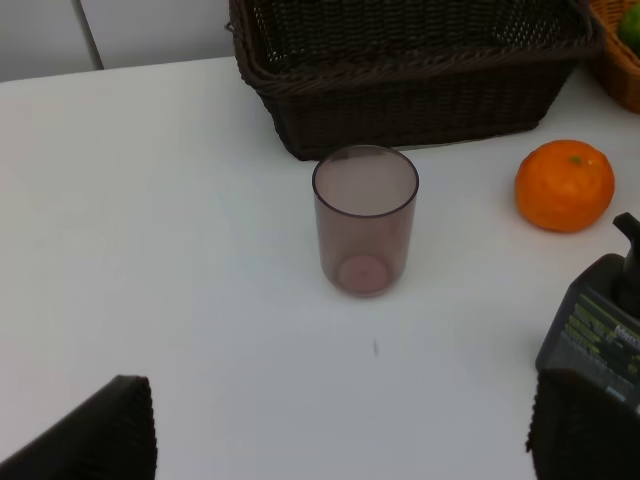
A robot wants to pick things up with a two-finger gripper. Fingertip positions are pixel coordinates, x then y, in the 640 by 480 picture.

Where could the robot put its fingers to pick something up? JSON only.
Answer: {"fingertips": [[298, 207], [430, 210]]}

